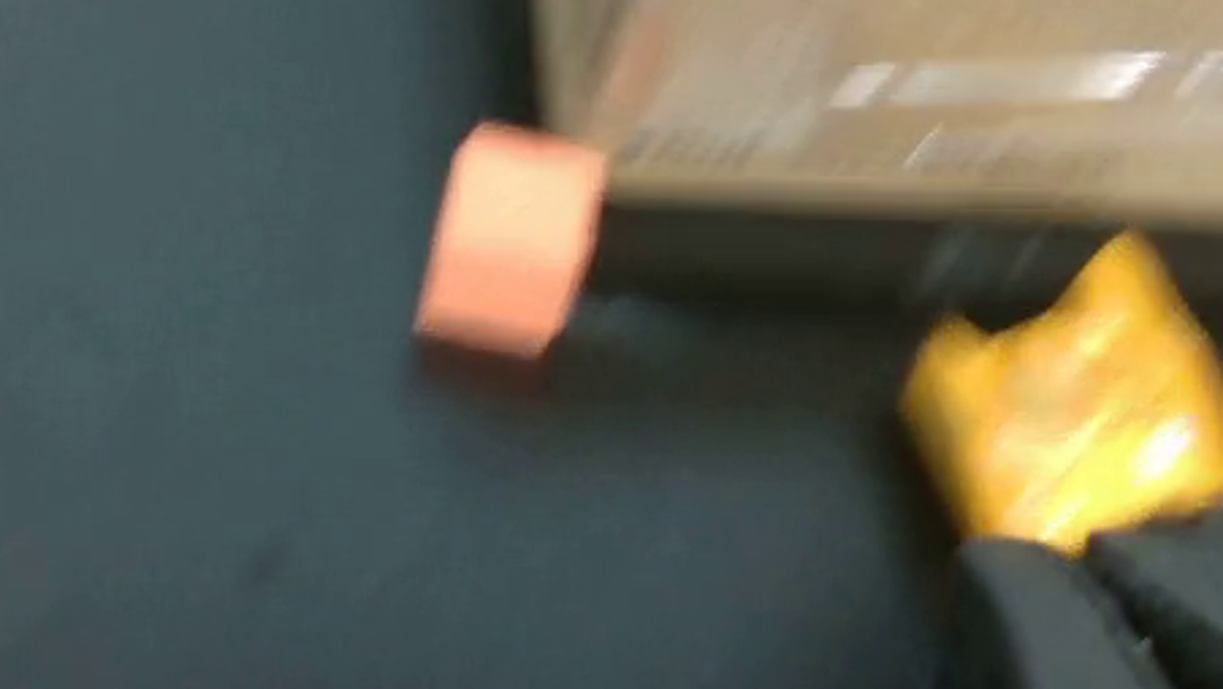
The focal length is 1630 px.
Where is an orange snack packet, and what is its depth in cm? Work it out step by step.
Location: (1086, 421)
Endpoints: (1030, 323), (1128, 526)
Size in pixels = sqrt((1128 - 1030)^2 + (526 - 323)^2) = 225 px
Real size ≈ 5.8 cm
Depth = focal length * real size / size in pixels = 1630 * 5.8 / 225 = 42.0 cm
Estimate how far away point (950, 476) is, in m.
0.43
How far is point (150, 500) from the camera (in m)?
0.41
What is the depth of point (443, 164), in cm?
48.0
